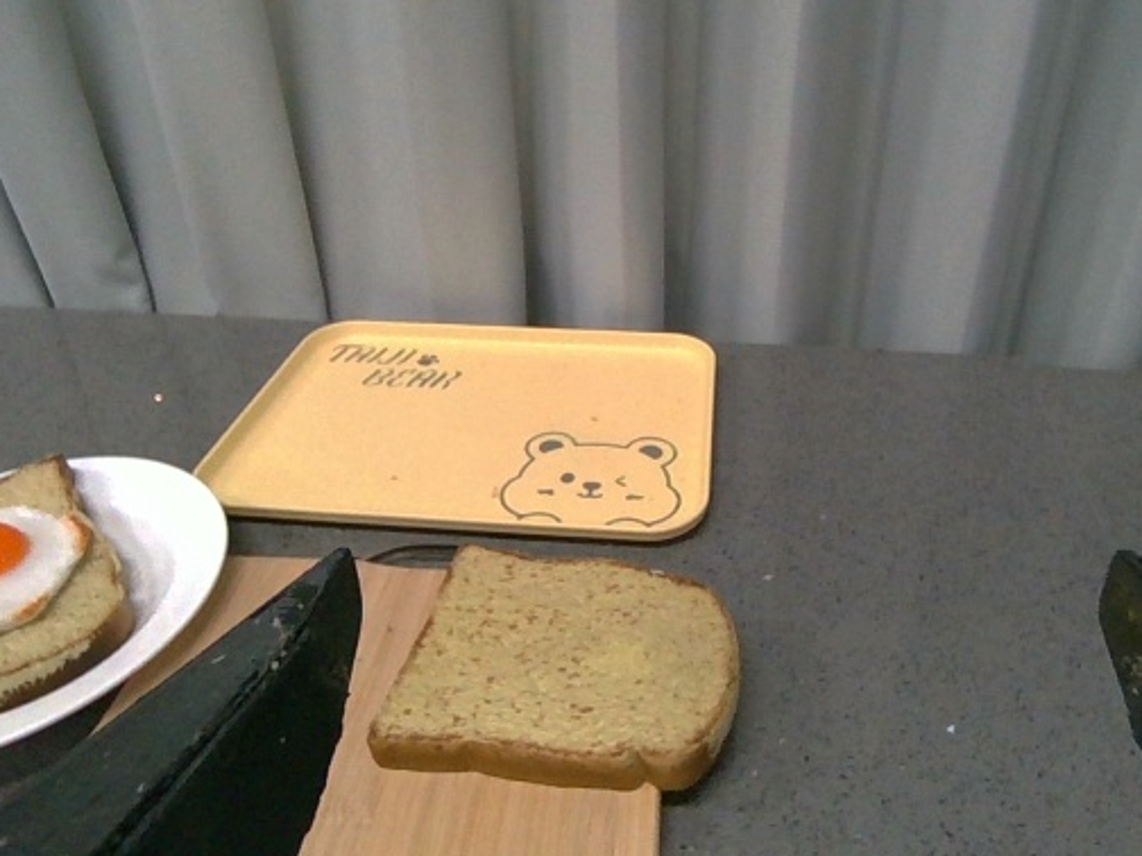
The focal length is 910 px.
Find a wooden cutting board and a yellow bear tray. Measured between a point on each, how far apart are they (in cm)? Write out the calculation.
Wooden cutting board: at (481, 839), depth ≈ 34.0 cm
Yellow bear tray: at (413, 454), depth ≈ 58.1 cm
Offset across the image ≈ 15.1 cm
Depth offset = 58.1 − 34.0 = 24.1 cm
Straight-line distance = √(offset across the image² + depth offset²) = √(15.1² + 24.1²) = 28.4 cm
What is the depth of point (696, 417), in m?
0.615
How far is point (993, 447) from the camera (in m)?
0.588
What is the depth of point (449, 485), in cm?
55.2
